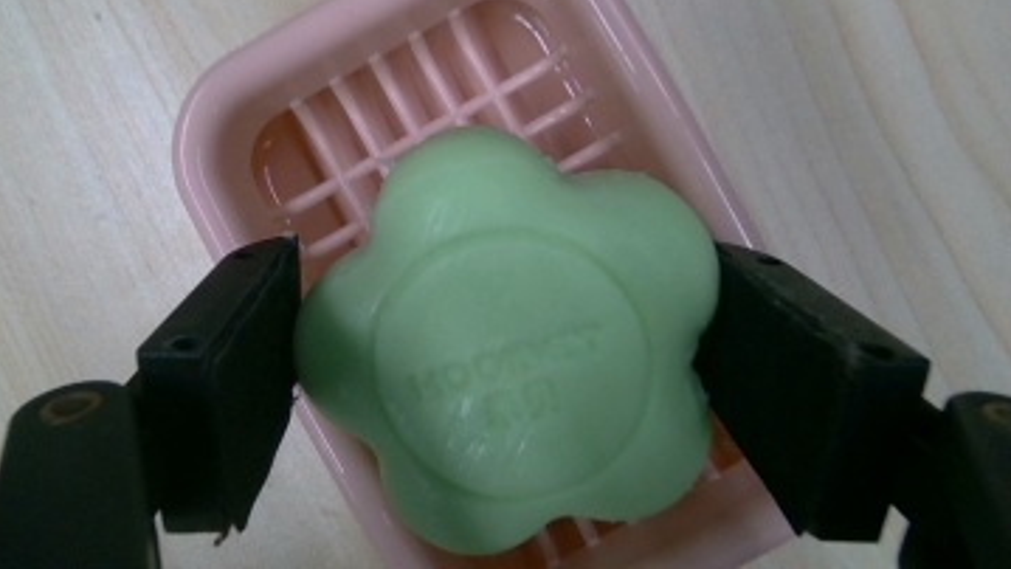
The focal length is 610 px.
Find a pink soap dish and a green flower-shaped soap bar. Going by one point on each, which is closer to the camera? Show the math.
Pink soap dish: at (249, 105), depth ≈ 10.7 cm
Green flower-shaped soap bar: at (511, 364), depth ≈ 8.3 cm
Comparison: 8.3 < 10.7
Answer: green flower-shaped soap bar
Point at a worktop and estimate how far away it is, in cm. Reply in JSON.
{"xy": [9, 74], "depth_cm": 14.0}
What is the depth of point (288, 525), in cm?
13.9
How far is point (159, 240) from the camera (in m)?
0.14
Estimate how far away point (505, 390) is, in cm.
8.4
